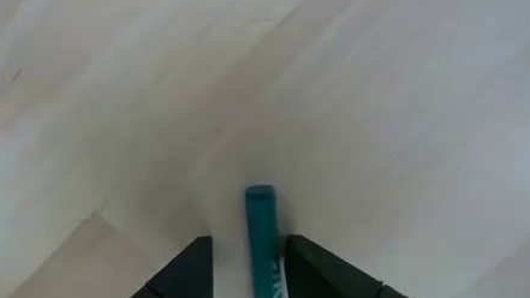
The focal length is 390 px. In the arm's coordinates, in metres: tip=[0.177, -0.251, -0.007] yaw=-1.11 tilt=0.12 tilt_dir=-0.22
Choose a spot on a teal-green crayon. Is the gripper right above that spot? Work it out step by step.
Teal-green crayon: pixel (261, 284)
Spot straight below the gripper: (246, 257)
Offset right in the picture: about 0.003 m
Offset up in the picture: about -0.007 m
Picture right, in the arm's axes = (cos(yaw), sin(yaw)) = (cos(-1.11), sin(-1.11)) = (0.445, -0.896)
Picture up, in the arm's axes = (-sin(yaw), cos(yaw)) = (0.896, 0.445)
Move = offset right * picture right + offset up * picture up = 0.003 * (0.445, -0.896) + (-0.007) * (0.896, 0.445) = (-0.005, -0.006) m
Target = tip + move = (0.177, -0.251) + (-0.005, -0.006) = (0.172, -0.257) m
Distance to move = sqrt((-0.005)^2 + (-0.006)^2) = 0.008 m
Lined up (within 0.02 m)? 0.008 < 0.02, so yes
